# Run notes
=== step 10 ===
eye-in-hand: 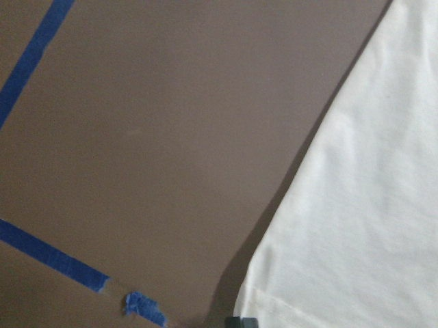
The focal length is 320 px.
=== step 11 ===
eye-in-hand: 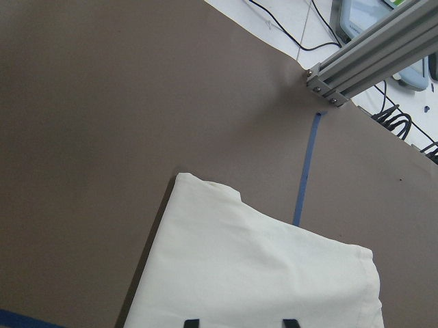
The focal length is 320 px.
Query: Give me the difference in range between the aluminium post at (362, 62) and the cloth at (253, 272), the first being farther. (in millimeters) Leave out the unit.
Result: 58
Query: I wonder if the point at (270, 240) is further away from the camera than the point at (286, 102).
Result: no
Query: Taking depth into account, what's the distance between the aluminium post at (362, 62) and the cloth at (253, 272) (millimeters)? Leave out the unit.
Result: 291
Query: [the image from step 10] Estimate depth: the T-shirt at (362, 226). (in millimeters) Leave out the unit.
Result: 171
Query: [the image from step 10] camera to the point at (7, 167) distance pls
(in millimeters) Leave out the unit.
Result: 167
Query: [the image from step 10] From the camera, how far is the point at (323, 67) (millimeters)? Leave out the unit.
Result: 173
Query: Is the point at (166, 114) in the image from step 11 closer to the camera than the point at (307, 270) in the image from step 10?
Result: no
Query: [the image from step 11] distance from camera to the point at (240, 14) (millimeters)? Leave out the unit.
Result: 596
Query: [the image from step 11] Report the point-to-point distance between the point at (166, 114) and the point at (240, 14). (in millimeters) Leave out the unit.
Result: 352
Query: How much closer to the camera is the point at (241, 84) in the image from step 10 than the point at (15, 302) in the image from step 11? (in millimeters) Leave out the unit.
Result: 67
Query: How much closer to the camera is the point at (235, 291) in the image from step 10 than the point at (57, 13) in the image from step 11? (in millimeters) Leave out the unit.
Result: 150
